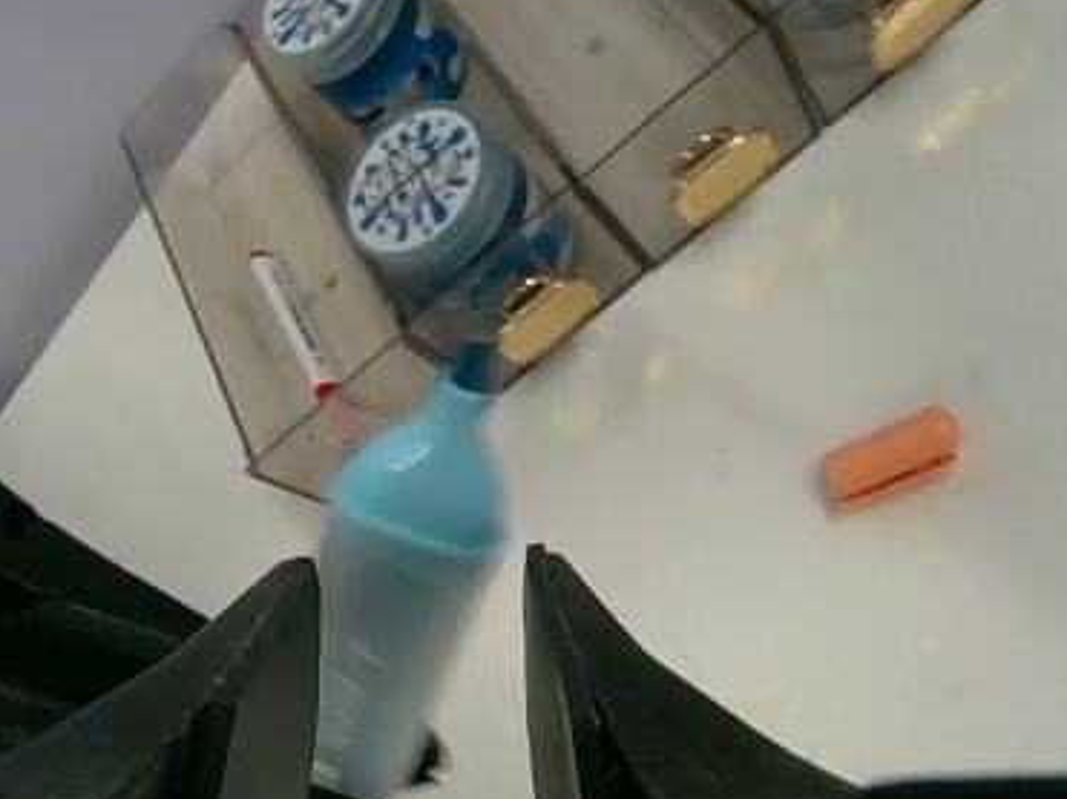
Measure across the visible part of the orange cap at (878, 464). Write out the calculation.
True size ≈ 4.4 cm
Endpoints: (823, 488), (963, 428)
Apparent size = √((963 − 823)² + (488 − 428)²) = 152 px
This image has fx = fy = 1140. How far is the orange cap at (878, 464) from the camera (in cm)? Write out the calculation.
Depth = focal length × true size / apparent size = 1140 × 4.4 / 152 = 33.0 cm
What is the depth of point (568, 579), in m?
0.13
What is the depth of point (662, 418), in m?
0.41
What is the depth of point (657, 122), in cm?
37.1
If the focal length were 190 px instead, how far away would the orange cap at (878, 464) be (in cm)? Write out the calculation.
Depth = focal length × true size / apparent size = 190 × 4.4 / 152 = 5.5 cm
